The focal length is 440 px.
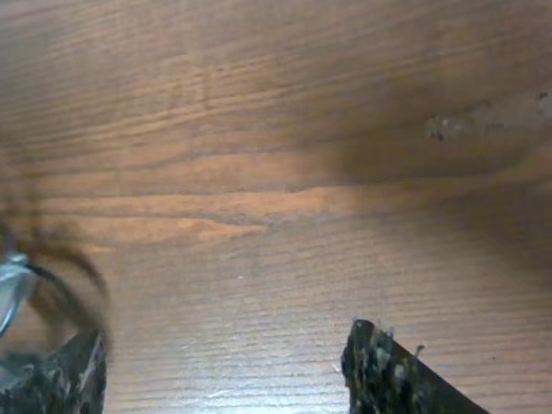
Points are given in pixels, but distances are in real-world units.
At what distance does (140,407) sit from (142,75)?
0.715 ft

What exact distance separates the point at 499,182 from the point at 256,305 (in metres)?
0.146

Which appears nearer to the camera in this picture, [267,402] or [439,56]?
[267,402]

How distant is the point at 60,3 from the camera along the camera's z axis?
327 millimetres

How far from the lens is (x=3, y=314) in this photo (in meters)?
0.281

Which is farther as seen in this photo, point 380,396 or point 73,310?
point 73,310

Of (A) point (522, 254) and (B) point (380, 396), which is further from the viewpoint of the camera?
(A) point (522, 254)

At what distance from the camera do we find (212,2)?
0.995ft

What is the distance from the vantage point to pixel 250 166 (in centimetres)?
27.5

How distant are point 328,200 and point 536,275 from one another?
10.9 cm

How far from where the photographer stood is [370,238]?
0.255 metres

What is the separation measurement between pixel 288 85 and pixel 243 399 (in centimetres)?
18.9

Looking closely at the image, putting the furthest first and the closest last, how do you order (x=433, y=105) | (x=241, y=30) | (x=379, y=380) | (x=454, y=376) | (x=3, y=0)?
(x=3, y=0) → (x=241, y=30) → (x=433, y=105) → (x=454, y=376) → (x=379, y=380)

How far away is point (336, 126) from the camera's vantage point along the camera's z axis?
27.1 cm

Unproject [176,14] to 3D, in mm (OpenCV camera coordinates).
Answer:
(-70, -136, 306)

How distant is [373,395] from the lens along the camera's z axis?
8.3 cm

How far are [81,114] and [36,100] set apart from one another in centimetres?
4.4

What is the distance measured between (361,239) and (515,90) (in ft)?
0.378

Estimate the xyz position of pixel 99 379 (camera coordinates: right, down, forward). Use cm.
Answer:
(-3.8, 3.7, 9.1)

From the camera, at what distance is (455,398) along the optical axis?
0.224 ft

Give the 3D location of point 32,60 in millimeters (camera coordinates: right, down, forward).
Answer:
(-189, -114, 321)

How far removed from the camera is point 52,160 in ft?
0.987

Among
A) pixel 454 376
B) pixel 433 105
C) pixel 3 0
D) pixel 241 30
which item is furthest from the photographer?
pixel 3 0
